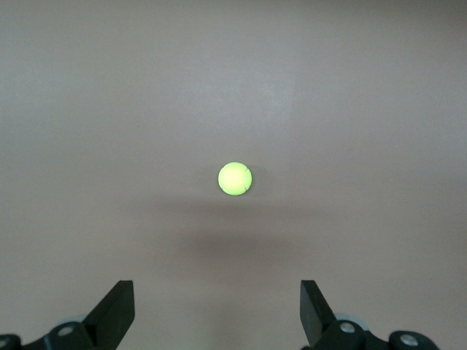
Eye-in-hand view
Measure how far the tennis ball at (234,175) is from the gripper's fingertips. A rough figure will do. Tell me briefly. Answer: About 39 centimeters.
